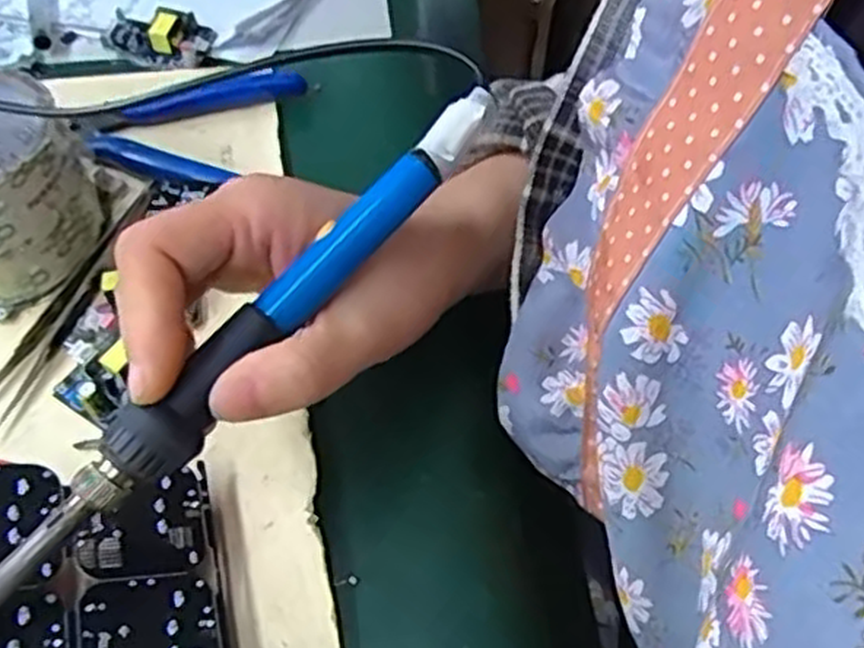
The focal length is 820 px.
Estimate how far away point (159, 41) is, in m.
0.40
